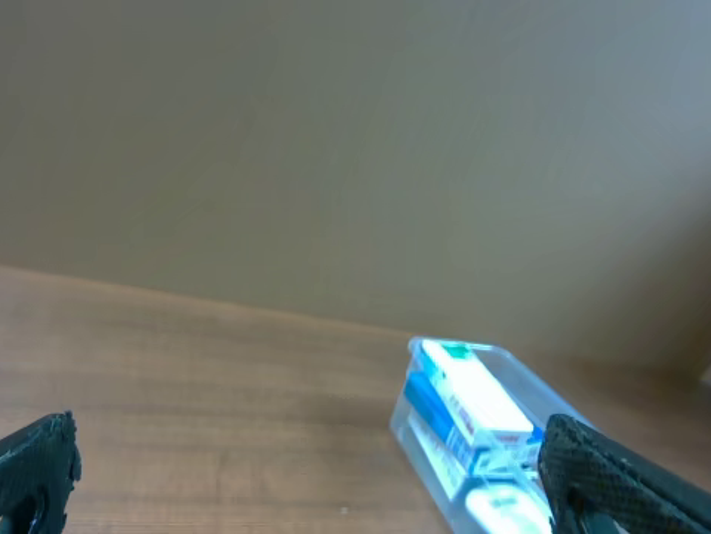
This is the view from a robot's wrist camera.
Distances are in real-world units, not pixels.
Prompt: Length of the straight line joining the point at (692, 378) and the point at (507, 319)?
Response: 45.6 centimetres

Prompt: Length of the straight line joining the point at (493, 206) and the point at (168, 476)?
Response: 54.7 centimetres

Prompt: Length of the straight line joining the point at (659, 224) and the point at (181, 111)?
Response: 73.8 centimetres

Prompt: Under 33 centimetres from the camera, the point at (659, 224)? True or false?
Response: False

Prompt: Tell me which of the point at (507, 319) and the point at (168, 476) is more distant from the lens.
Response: The point at (507, 319)

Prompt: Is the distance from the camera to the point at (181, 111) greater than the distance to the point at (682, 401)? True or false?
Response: False

